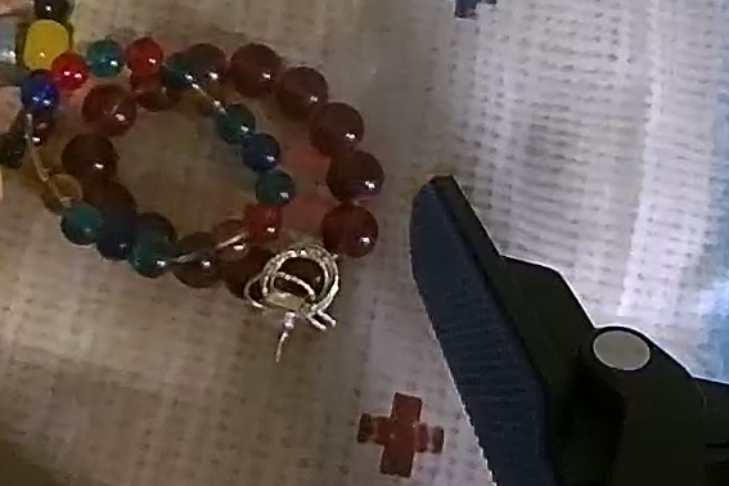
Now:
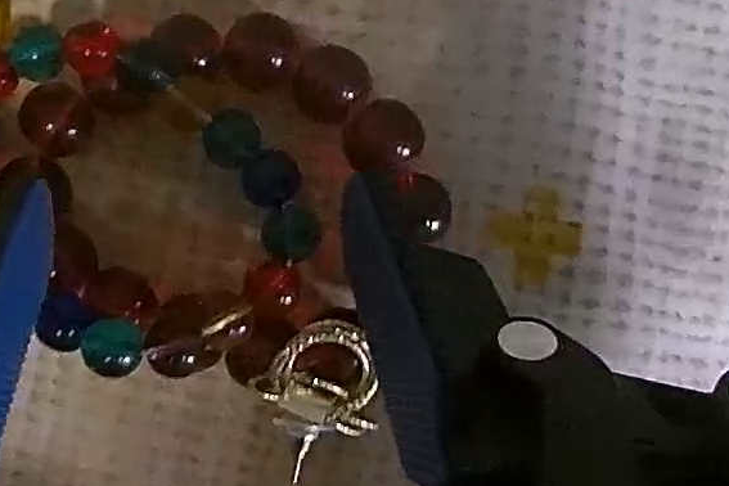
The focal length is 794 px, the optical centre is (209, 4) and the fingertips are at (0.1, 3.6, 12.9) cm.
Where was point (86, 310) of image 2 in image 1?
[132, 231]
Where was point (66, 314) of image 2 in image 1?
[120, 233]
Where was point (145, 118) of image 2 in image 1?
[171, 114]
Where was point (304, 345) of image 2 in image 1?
[283, 260]
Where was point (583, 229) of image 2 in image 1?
[473, 191]
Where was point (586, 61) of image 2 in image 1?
[476, 83]
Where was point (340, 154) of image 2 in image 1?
[307, 138]
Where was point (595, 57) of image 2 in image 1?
[482, 81]
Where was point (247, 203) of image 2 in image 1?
[244, 170]
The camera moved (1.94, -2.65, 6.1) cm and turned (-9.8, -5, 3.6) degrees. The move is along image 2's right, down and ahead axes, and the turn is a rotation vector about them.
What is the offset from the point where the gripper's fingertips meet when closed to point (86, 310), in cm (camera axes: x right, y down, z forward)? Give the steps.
In image 1: (132, 231)
Lens distortion: large, but it has little effect on this depth
Without the rotation = (132, 231) rotated by (9.8, 5, -3.6) degrees = (213, 91)
Disparity in y = 91 - 310 = -219 px
Pixels from centre = 91 - 4 = 87 px
Depth = (focal length × move down - pixels from centre × move ahead) / disparity = (794 × (-2.65) - 87 × 6.1) / (-219) = (-2104.1 - 530.7) / (-219) = -2634.8 / (-219) = 12.0 cm
Right of the camera ≈ -2.0 cm
Down from the camera ≈ 4.9 cm
Offset = (right, down, depth) - fingertips = (-2.0, 4.9, 12.0) - (0.1, 3.6, 12.9) = (-2.1, 1.3, -0.9) cm
Between the fingers? maybe
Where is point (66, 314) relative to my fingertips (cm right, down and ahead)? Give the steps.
In image 1: (120, 233)
Lens distortion: large, but it has little effect on this depth
Without the rotation = (120, 233) rotated by (9.8, 5, -3.6) degrees = (201, 93)
Disparity in y = 93 - 314 = -221 px
Pixels from centre = 93 - 4 = 89 px
Depth = (focal length × move down - pixels from centre × move ahead) / disparity = (794 × (-2.65) - 89 × 6.1) / (-221) = (-2104.1 - 542.9) / (-221) = -2647 / (-221) = 12.0 cm
Right of the camera ≈ -2.3 cm
Down from the camera ≈ 5.0 cm
Offset = (right, down, depth) - fingertips = (-2.3, 5.0, 12.0) - (0.1, 3.6, 12.9) = (-2.4, 1.4, -0.9) cm
Between the fingers? maybe
